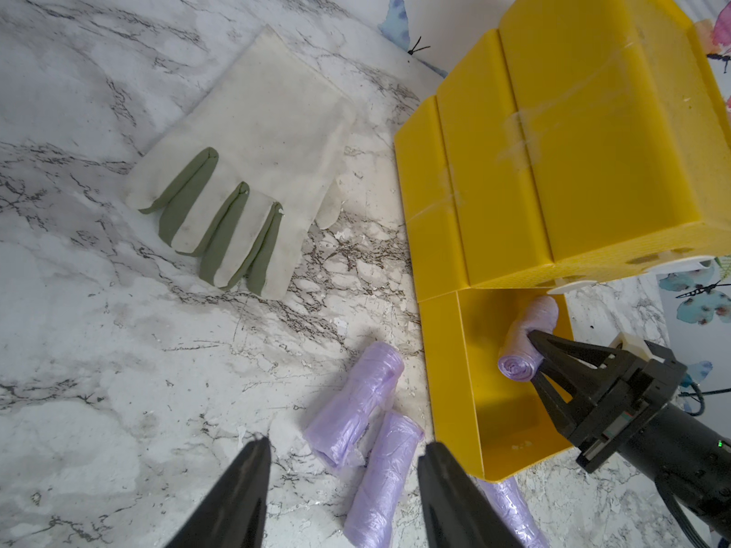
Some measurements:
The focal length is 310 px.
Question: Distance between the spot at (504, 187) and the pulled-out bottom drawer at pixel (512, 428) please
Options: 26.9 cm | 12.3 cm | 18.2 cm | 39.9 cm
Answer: 26.9 cm

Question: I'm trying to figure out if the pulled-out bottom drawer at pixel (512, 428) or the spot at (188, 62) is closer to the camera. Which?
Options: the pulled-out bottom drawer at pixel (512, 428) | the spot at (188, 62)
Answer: the spot at (188, 62)

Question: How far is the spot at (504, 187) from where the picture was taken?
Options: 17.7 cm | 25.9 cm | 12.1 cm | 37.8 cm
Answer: 25.9 cm

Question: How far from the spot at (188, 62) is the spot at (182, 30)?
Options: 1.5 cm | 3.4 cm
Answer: 3.4 cm

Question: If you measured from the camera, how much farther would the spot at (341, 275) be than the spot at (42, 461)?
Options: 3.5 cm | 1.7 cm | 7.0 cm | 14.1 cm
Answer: 14.1 cm

